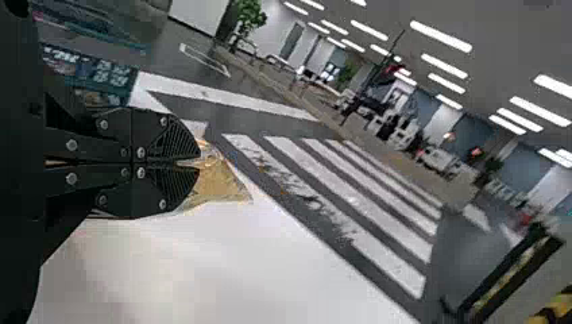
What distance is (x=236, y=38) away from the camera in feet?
27.327

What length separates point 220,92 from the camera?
4.448m

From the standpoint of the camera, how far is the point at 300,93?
7491mm

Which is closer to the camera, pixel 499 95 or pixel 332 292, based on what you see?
pixel 332 292

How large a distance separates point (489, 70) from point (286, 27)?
902.5cm

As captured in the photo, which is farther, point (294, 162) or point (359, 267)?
point (294, 162)

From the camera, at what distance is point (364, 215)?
9.961 ft

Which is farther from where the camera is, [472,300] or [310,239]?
[472,300]

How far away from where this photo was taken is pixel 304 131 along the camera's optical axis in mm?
4964

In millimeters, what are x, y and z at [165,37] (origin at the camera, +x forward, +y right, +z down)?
(6206, -2671, -2636)

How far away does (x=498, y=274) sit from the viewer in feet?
6.793

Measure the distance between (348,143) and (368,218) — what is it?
10.808 ft

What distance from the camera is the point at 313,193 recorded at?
2.856 meters

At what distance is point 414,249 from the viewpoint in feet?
9.546

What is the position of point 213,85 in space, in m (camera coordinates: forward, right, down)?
(4.652, -1.220, -1.193)

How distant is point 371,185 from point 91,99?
13.087ft

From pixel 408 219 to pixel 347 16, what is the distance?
23.109ft

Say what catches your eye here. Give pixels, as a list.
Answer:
- yellow bag [219, 182]
